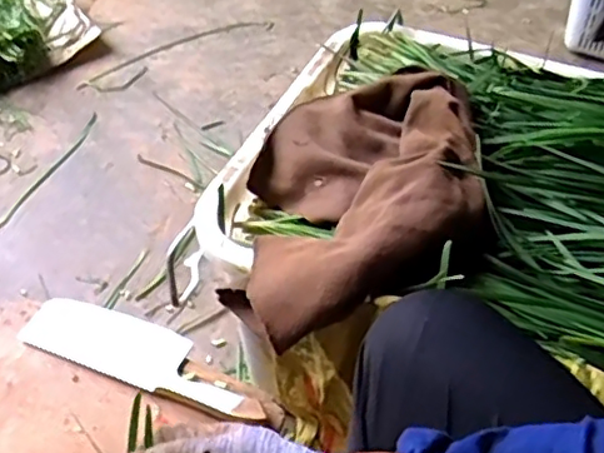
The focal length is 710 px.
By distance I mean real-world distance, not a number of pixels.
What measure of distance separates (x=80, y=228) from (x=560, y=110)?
0.837m

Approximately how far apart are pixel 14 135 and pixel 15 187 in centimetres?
14.6

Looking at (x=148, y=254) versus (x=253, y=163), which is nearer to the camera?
(x=253, y=163)

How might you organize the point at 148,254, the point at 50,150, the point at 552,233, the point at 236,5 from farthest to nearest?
the point at 236,5 > the point at 50,150 > the point at 148,254 > the point at 552,233

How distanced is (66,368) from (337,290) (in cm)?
30.4

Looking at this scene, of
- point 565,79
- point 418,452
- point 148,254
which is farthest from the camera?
point 148,254

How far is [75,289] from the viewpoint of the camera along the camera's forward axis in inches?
44.75

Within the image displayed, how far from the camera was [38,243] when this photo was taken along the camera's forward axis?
4.069 feet

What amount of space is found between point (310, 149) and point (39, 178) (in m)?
0.729

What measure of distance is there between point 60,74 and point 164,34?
257 millimetres

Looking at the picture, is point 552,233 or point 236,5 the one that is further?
point 236,5

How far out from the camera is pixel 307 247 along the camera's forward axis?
26.77 inches

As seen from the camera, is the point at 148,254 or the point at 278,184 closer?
the point at 278,184

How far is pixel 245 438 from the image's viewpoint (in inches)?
16.01

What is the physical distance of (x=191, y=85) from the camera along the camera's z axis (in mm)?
1513

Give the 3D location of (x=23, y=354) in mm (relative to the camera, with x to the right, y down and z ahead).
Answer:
(-294, 135, 742)

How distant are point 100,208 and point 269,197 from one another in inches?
23.22

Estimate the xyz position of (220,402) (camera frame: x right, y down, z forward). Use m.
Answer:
(-0.079, 0.170, 0.686)

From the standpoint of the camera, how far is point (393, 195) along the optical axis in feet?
2.301

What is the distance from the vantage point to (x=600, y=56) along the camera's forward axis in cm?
156.5

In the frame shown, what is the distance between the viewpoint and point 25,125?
1.415 meters

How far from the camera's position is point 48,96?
1.484 metres

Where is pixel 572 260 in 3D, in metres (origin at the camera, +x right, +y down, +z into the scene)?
(0.269, 0.034, 0.712)
